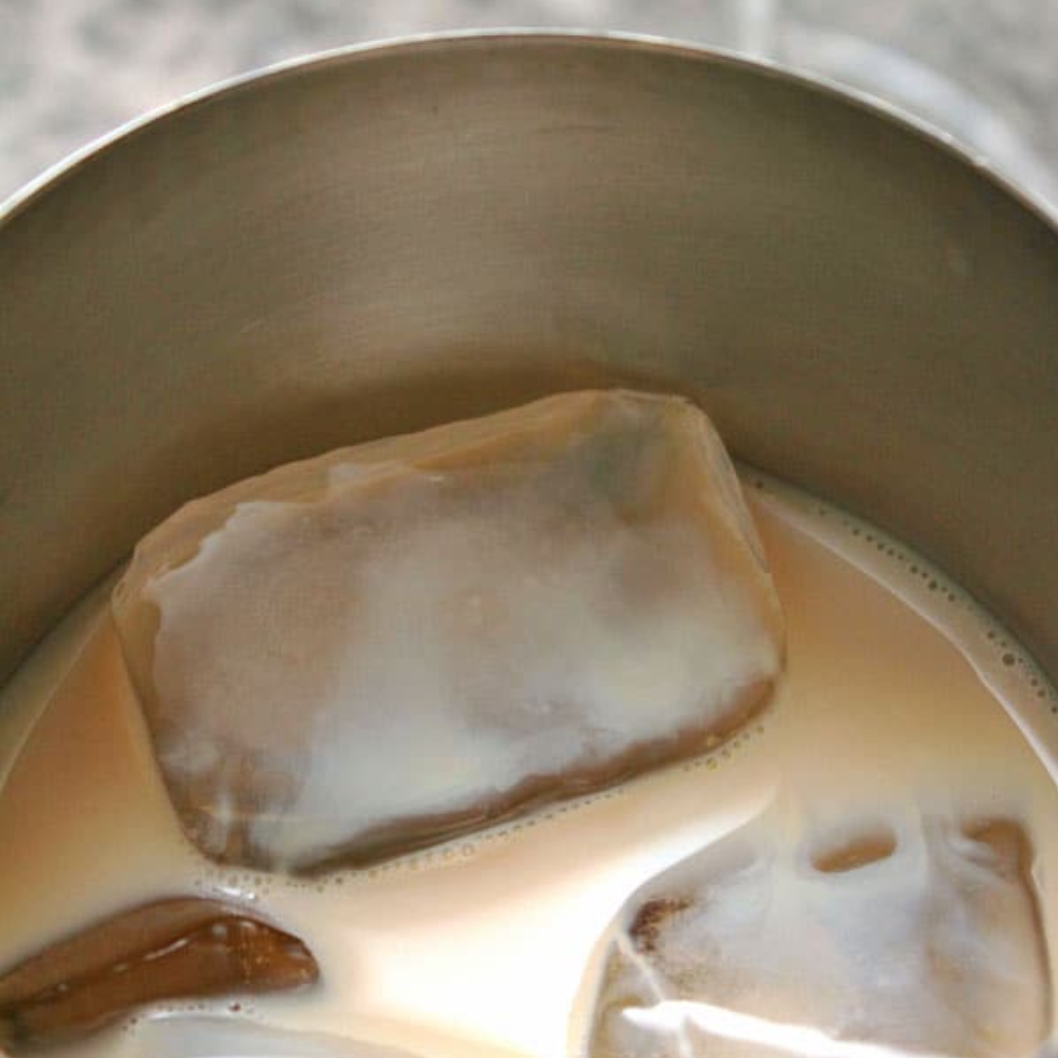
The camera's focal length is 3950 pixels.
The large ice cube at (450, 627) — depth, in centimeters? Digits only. 26.2
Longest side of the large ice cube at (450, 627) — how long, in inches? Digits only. 1.7
